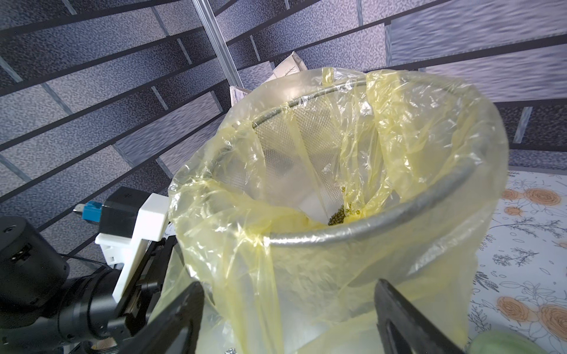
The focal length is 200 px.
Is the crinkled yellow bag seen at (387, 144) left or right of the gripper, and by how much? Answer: right by 12 cm
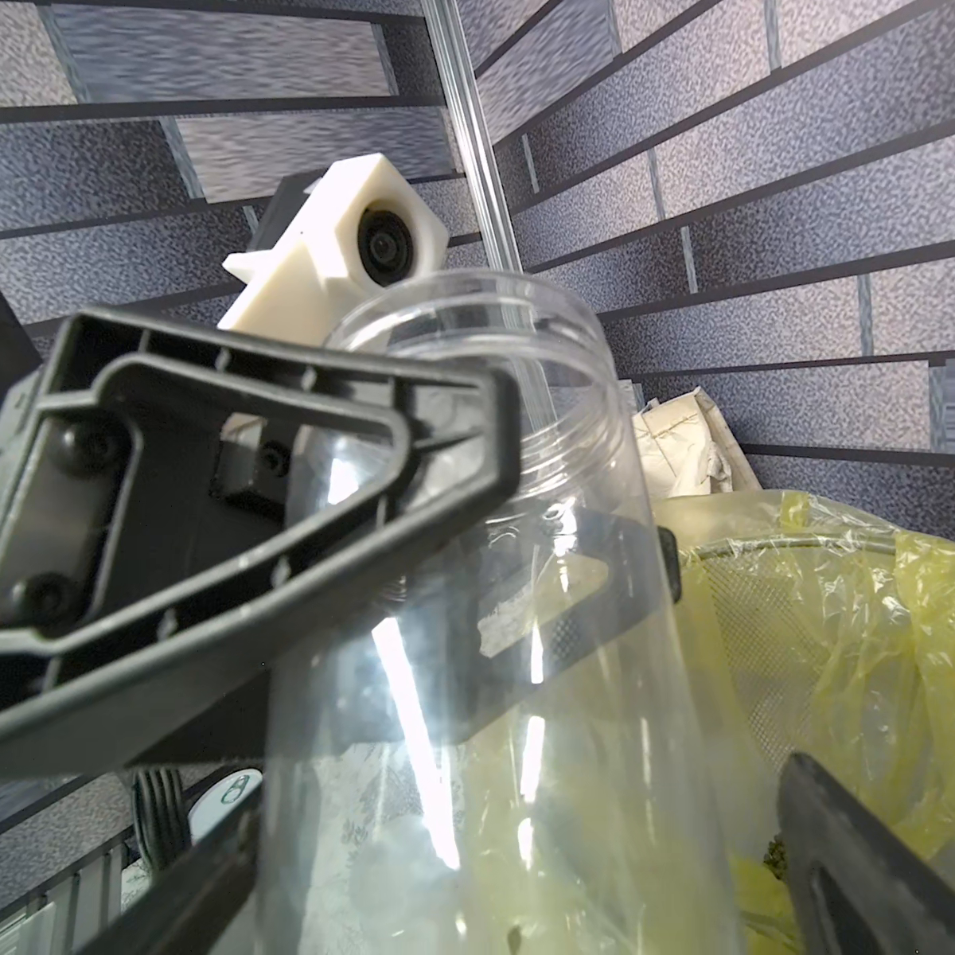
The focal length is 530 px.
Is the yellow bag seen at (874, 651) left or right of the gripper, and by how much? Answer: right by 19 cm
